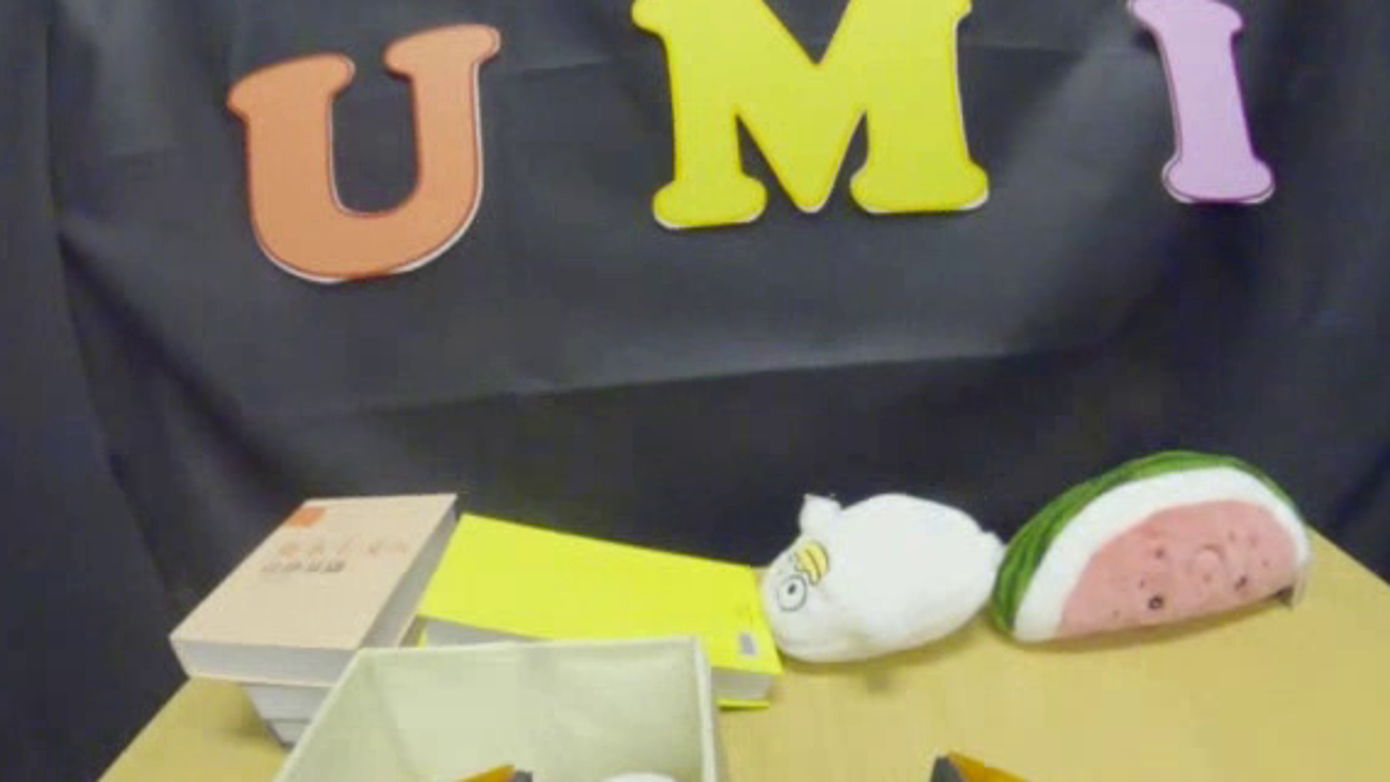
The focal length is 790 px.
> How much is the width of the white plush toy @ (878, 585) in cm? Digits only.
17.8
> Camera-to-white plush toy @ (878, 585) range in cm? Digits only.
56.2
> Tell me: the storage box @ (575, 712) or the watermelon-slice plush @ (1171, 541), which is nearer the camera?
storage box
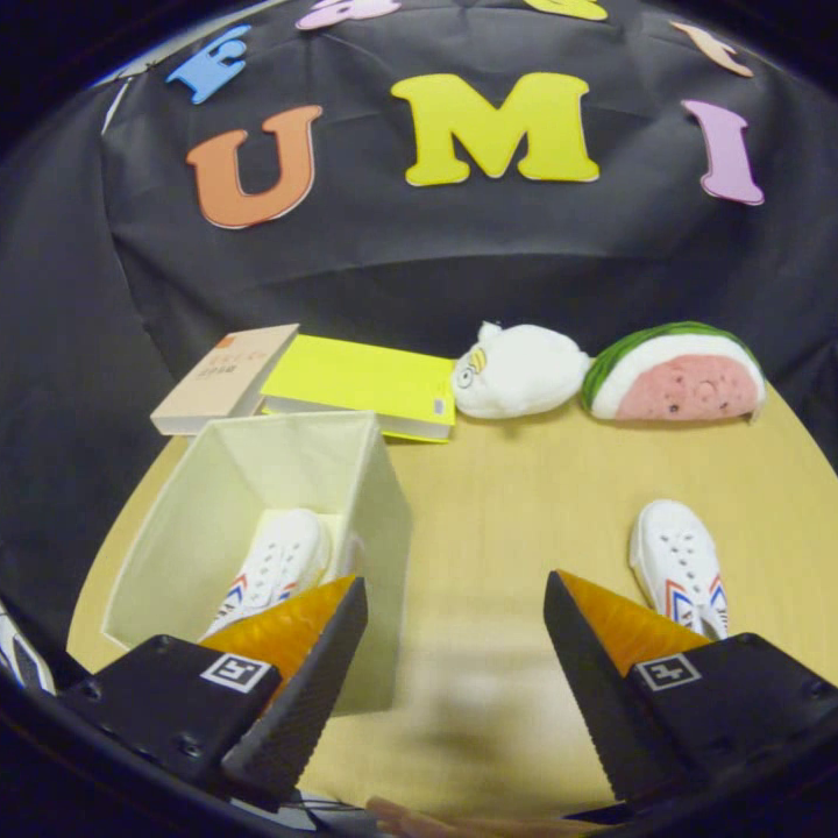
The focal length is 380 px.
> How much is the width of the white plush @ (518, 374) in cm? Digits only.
18.2
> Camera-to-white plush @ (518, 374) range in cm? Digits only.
47.4
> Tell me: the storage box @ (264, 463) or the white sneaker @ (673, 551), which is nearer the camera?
white sneaker
